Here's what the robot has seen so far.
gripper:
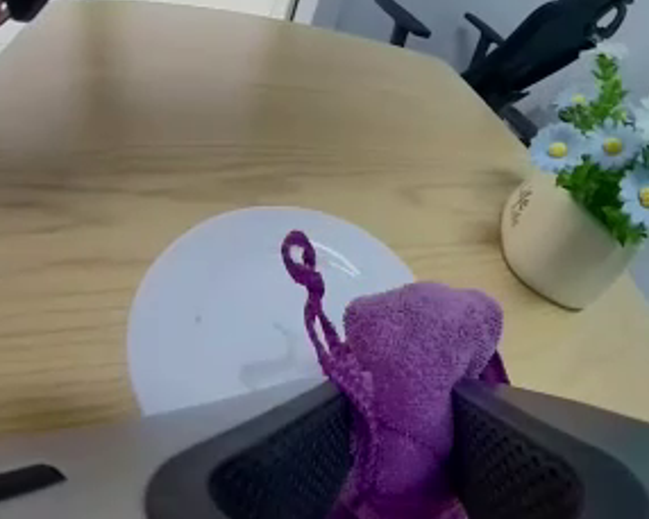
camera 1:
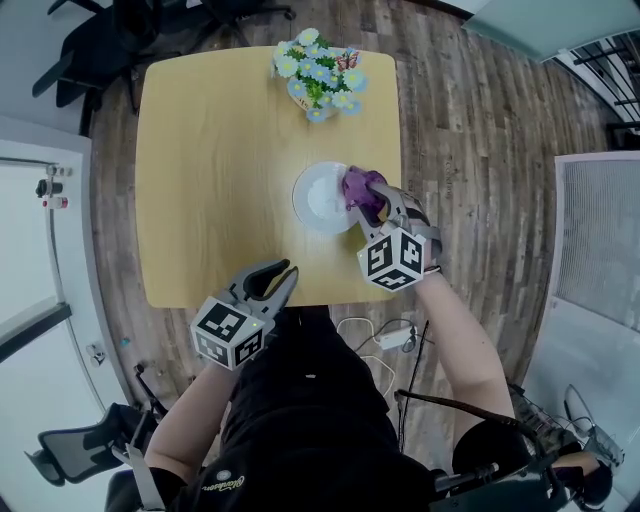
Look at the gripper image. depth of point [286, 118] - 28.7 cm
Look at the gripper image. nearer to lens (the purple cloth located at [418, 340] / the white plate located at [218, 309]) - the purple cloth
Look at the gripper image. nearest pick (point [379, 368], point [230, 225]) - point [379, 368]
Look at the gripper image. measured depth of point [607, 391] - 19.5 cm
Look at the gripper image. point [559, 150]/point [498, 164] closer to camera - point [559, 150]
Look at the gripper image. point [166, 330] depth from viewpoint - 15.8 cm
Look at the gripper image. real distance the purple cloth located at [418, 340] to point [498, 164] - 33.2 cm
